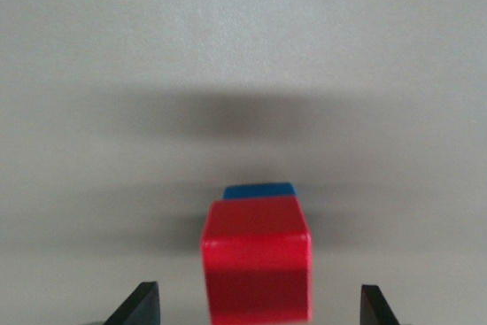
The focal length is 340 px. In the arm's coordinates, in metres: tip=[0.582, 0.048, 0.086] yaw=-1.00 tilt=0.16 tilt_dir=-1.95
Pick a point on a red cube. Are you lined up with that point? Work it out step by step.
Red cube: pixel (258, 261)
Where the gripper would land: (263, 291)
Gap right in the picture ~ -0.002 m
Gap up in the picture ~ 0.018 m
Picture right, in the arm's axes = (cos(yaw), sin(yaw)) = (cos(-1.00), sin(-1.00)) = (0.540, -0.841)
Picture up, in the arm's axes = (-sin(yaw), cos(yaw)) = (0.841, 0.540)
Move = gap right * picture right + gap up * picture up = -0.002 * (0.540, -0.841) + 0.018 * (0.841, 0.540) = (0.014, 0.011) m
Goal = tip + move = (0.582, 0.048) + (0.014, 0.011) = (0.596, 0.059) m
Distance to move = sqrt(0.014**2 + 0.011**2) = 0.018 m
Lined up (within 0.02 m)? 0.018 < 0.02, so yes
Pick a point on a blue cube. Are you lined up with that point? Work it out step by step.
Blue cube: pixel (258, 189)
Where the gripper would land: (263, 291)
Gap right in the picture ~ 0.001 m
Gap up in the picture ~ 0.024 m
Picture right, in the arm's axes = (cos(yaw), sin(yaw)) = (cos(-1.00), sin(-1.00)) = (0.540, -0.841)
Picture up, in the arm's axes = (-sin(yaw), cos(yaw)) = (0.841, 0.540)
Move = gap right * picture right + gap up * picture up = 0.001 * (0.540, -0.841) + 0.024 * (0.841, 0.540) = (0.021, 0.012) m
Goal = tip + move = (0.582, 0.048) + (0.021, 0.012) = (0.603, 0.060) m
Distance to move = sqrt(0.021**2 + 0.012**2) = 0.024 m
Lined up (within 0.02 m)? 0.024 >= 0.02, so no
